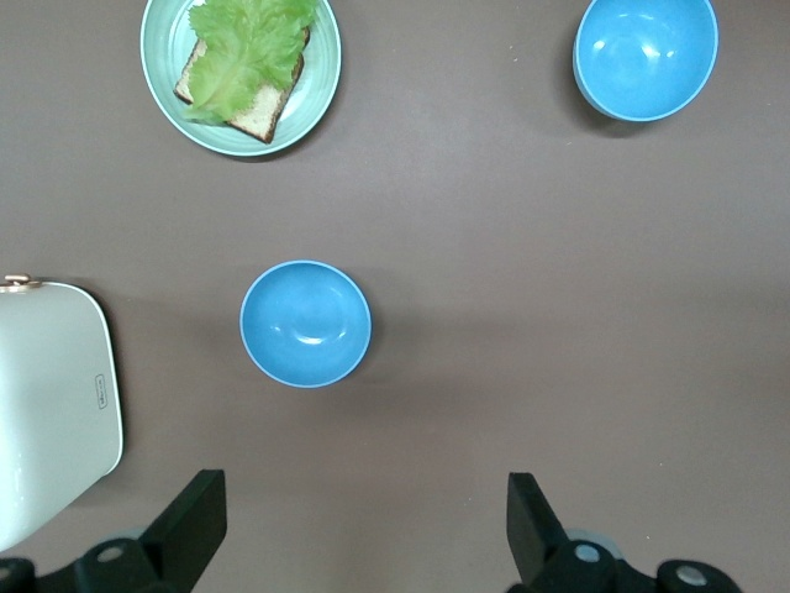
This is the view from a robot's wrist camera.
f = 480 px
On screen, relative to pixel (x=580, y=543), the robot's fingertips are higher.
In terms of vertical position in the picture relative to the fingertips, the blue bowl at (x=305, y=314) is further up.
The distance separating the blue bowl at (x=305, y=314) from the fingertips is 387 mm.
